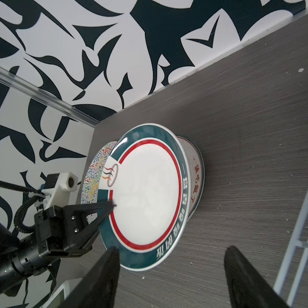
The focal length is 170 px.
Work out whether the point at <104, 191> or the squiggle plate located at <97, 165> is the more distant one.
The squiggle plate located at <97, 165>.
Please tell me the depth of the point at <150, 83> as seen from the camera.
55.7 cm.
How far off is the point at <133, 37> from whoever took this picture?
43.6 cm.
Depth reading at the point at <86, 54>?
51.2 cm.
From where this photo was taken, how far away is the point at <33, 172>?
66.4 cm.
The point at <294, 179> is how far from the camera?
21.7 cm.
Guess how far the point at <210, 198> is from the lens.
29.8 cm.
